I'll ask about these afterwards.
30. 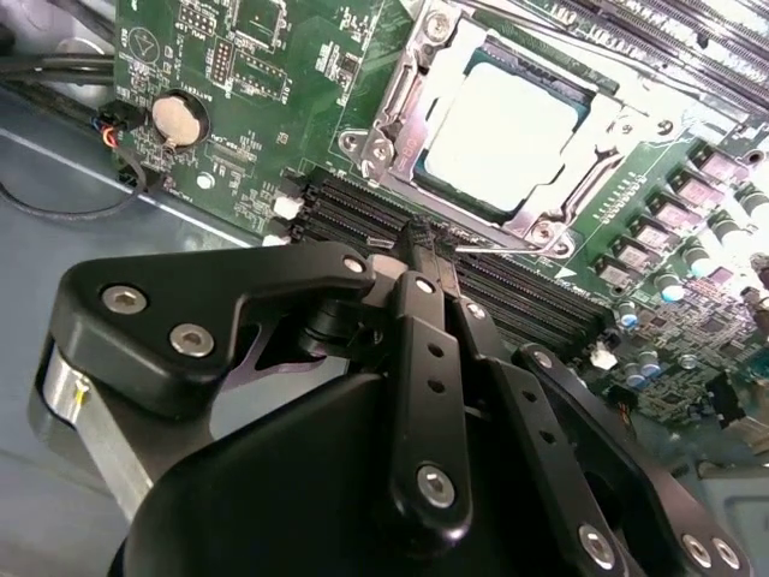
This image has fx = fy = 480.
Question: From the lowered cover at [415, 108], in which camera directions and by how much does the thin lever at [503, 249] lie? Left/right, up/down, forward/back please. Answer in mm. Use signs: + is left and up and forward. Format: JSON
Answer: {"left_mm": -39, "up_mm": -46, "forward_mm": 32}

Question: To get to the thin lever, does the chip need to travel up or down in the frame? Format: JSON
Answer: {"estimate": "down"}

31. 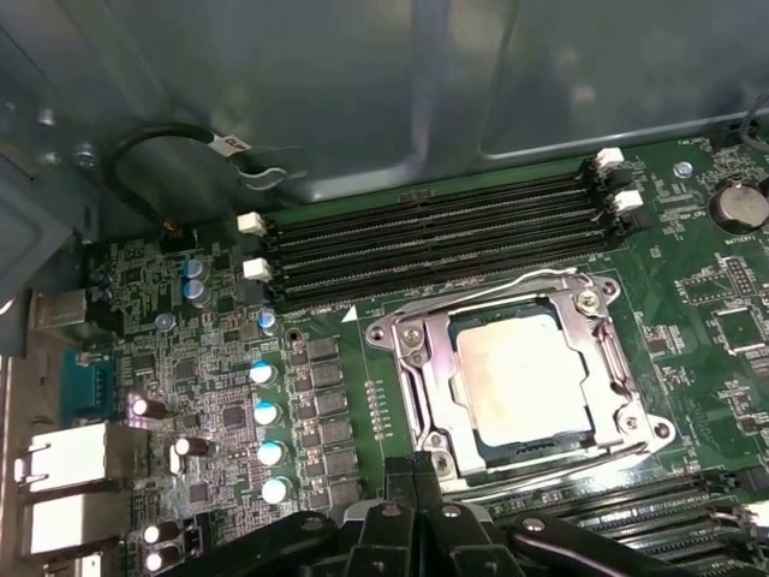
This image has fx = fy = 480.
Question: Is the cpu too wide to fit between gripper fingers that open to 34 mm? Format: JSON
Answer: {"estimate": true}

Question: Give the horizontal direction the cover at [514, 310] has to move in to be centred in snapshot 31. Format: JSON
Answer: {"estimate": "left"}

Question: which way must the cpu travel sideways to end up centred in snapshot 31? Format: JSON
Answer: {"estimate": "left"}

